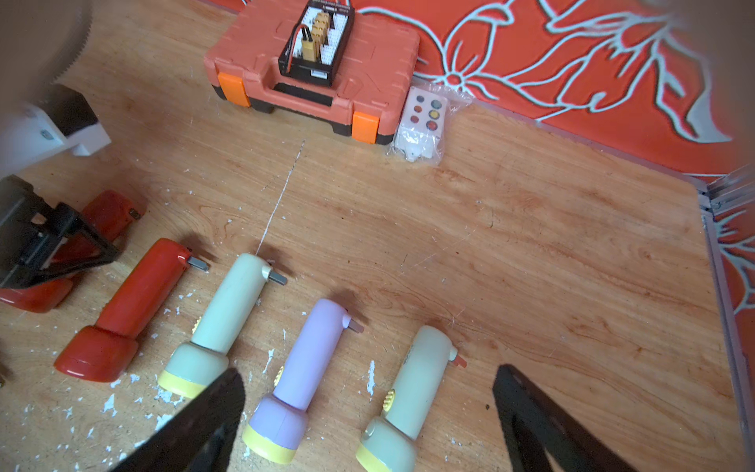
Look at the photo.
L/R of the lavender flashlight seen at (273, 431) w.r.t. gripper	left
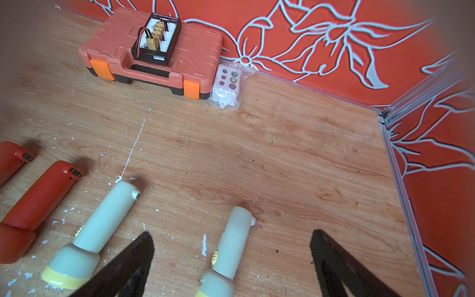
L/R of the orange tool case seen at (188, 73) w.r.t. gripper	left
